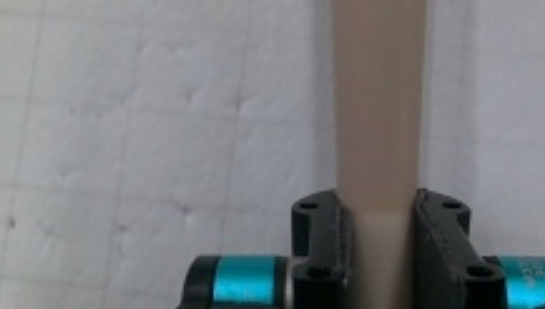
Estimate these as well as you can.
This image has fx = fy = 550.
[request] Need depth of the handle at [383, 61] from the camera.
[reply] roughly 89 mm
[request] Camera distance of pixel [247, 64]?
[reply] roughly 123 mm
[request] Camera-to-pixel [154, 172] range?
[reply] roughly 121 mm
